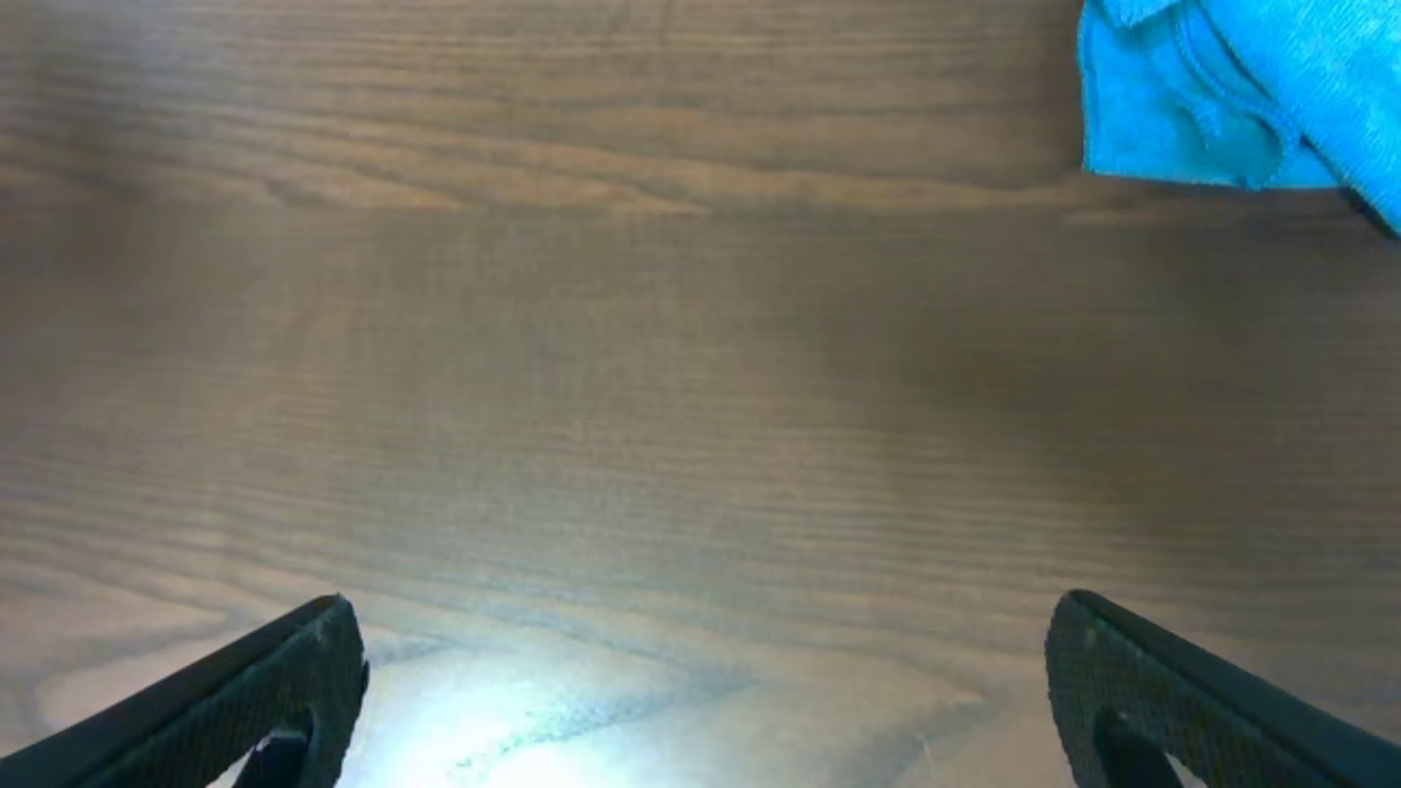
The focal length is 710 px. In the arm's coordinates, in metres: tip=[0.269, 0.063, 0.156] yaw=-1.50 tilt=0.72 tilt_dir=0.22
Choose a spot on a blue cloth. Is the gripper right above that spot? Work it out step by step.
Blue cloth: pixel (1242, 88)
Spot straight below the gripper: (757, 615)
Gap right in the picture: about 0.180 m
Gap up in the picture: about 0.183 m
Picture right, in the arm's axes = (cos(yaw), sin(yaw)) = (cos(-1.50), sin(-1.50)) = (0.071, -0.997)
Picture up, in the arm's axes = (-sin(yaw), cos(yaw)) = (0.997, 0.071)
Move = gap right * picture right + gap up * picture up = 0.180 * (0.071, -0.997) + 0.183 * (0.997, 0.071) = (0.195, -0.166) m
Target = tip + move = (0.269, 0.063) + (0.195, -0.166) = (0.464, -0.103) m
Length of the move = sqrt(0.195^2 + (-0.166)^2) = 0.256 m
Lined up (within 0.02 m)? 0.256 >= 0.02, so no
